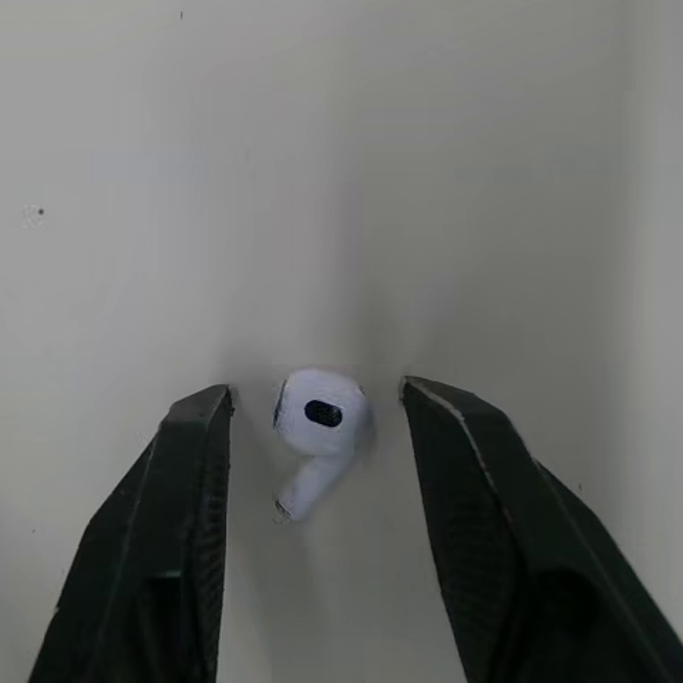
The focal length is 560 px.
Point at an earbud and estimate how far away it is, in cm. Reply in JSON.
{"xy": [315, 427], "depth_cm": 10.0}
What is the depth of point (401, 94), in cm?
9.0
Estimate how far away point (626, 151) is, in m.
0.091
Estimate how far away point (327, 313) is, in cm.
9.9
